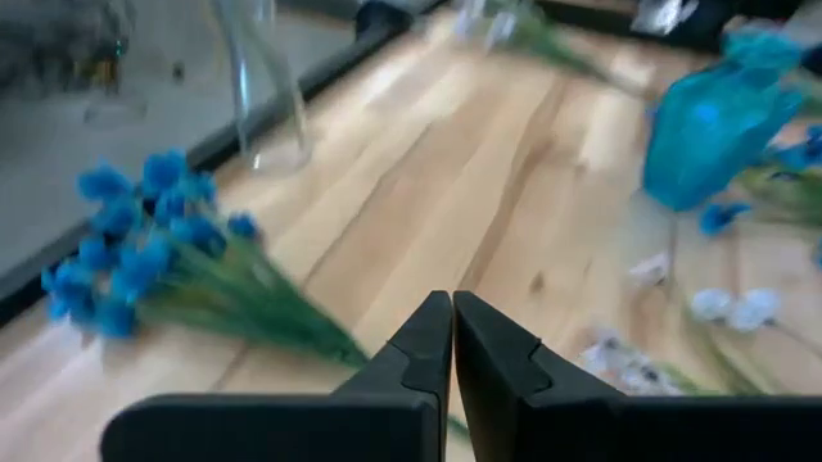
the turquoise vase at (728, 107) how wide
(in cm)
8.2 cm.

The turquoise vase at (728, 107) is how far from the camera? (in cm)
28.0 cm.

